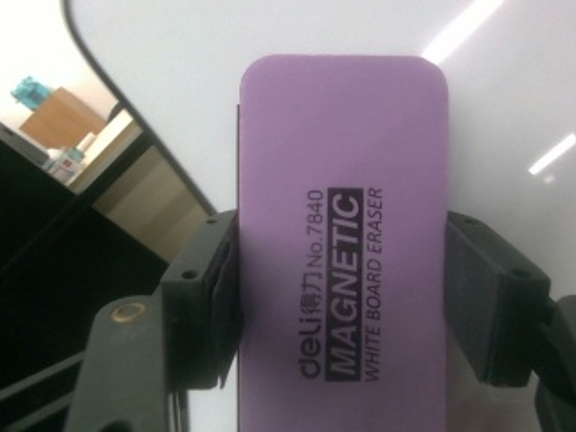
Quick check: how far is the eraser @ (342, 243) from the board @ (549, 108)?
about 7.2 cm
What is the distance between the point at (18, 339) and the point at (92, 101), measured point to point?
about 400.5 cm
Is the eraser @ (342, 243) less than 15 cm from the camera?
yes
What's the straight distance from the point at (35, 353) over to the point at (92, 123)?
about 392.1 cm
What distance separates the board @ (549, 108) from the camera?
about 10.6 cm
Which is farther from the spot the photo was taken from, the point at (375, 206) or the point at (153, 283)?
the point at (153, 283)
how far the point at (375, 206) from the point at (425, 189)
about 1.2 cm
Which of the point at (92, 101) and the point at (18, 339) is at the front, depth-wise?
the point at (18, 339)
